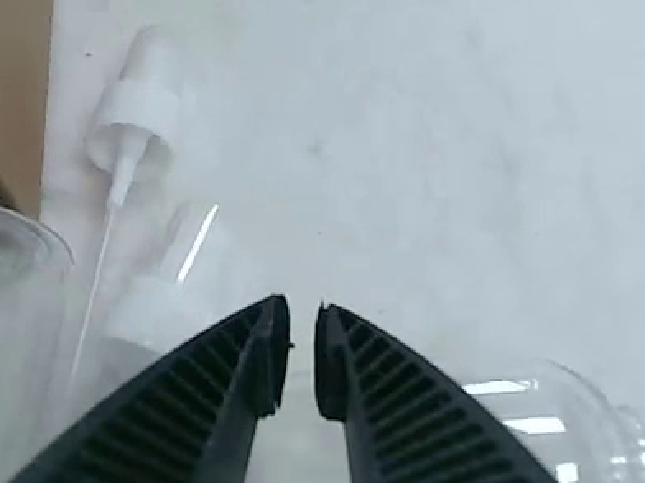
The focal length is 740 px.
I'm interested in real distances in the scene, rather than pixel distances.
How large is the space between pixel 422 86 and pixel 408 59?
0.036 ft

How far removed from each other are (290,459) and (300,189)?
0.232 feet

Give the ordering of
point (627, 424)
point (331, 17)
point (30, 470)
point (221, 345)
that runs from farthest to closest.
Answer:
point (331, 17) > point (627, 424) > point (221, 345) > point (30, 470)

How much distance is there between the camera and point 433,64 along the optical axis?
22.3 centimetres

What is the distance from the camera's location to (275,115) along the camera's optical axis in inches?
8.40

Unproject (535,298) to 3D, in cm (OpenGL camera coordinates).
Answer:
(5.3, -1.4, -18.6)

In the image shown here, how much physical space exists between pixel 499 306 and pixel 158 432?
10.9 cm

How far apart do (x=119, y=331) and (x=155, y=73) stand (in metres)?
0.074

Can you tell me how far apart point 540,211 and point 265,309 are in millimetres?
98

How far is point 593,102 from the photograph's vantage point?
0.216 meters

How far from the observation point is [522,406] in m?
0.173

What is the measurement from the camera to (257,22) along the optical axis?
0.759ft

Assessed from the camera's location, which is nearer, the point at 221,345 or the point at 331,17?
the point at 221,345

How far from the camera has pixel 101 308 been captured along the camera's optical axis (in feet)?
0.604

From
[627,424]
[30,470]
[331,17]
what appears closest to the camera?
[30,470]

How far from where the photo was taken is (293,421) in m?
0.171

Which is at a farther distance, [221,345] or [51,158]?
[51,158]

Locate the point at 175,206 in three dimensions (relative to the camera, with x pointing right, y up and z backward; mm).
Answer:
(-39, 9, -198)

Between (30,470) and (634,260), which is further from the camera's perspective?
(634,260)

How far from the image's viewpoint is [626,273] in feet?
0.621

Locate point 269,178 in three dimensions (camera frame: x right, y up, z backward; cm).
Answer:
(-1.5, 1.7, -20.3)

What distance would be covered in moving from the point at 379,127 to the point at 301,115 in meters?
0.023

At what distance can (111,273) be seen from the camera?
0.189 m
